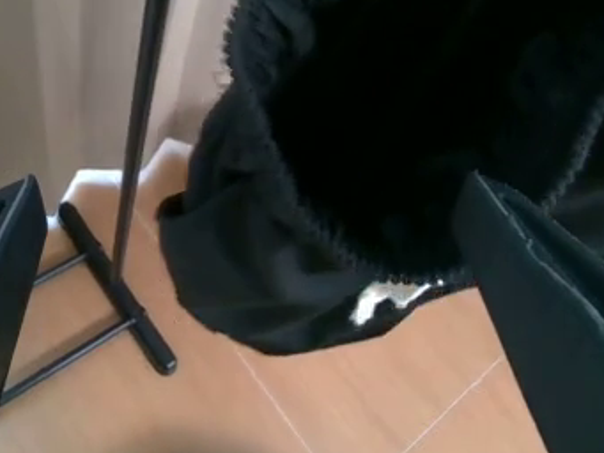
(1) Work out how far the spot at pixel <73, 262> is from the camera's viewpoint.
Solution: Approximately 42.4 in.
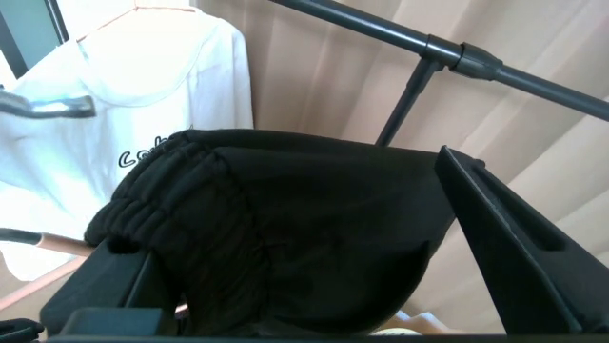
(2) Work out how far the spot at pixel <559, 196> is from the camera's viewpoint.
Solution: Approximately 28.0 in.
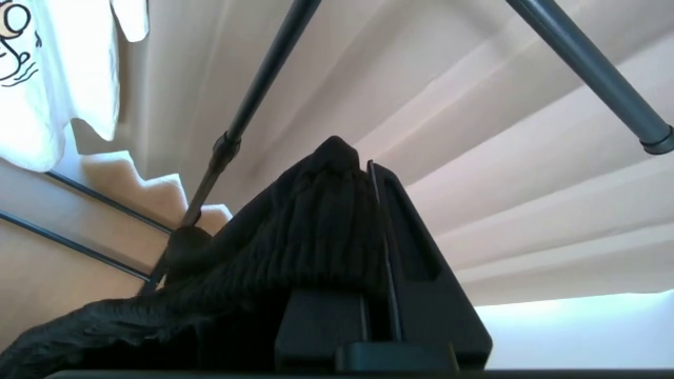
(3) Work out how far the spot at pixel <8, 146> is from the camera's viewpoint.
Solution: Approximately 26.3 in.
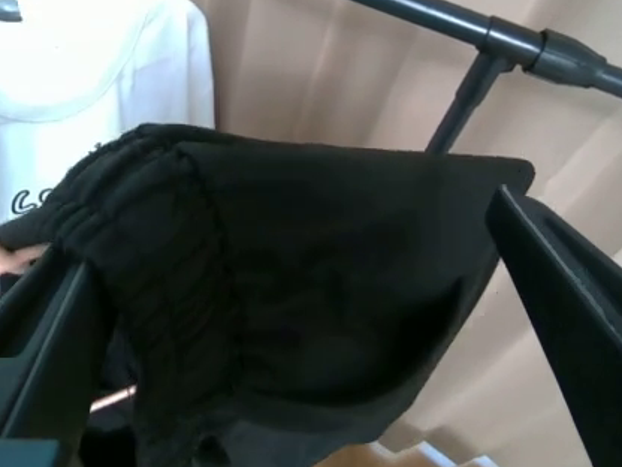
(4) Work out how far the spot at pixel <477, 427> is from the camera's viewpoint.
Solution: Approximately 48.0 in.
